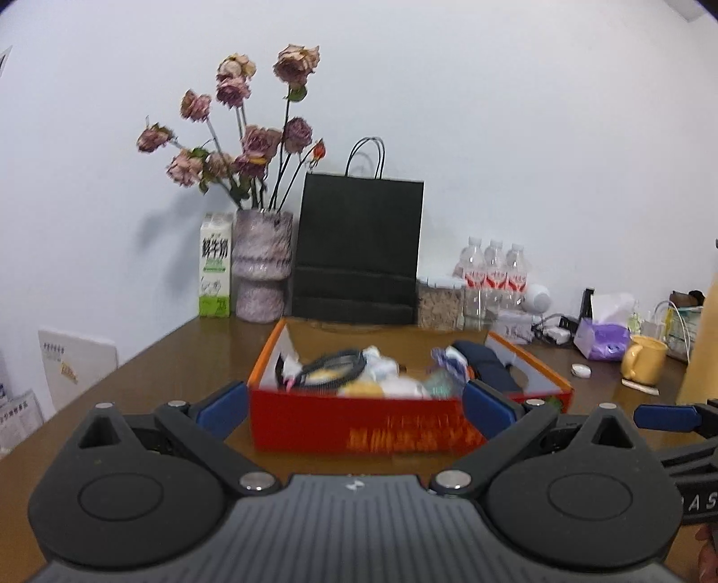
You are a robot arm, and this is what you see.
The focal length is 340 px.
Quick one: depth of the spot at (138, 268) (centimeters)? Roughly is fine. Approx. 78 centimeters.
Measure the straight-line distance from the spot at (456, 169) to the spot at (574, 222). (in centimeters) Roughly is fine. Approx. 39 centimeters.
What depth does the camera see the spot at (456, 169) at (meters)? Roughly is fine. Approx. 0.76 meters.
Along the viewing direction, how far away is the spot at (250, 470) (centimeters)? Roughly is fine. Approx. 6 centimeters.
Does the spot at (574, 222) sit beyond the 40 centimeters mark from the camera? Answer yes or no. Yes.
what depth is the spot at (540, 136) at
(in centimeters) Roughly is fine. Approx. 74 centimeters.
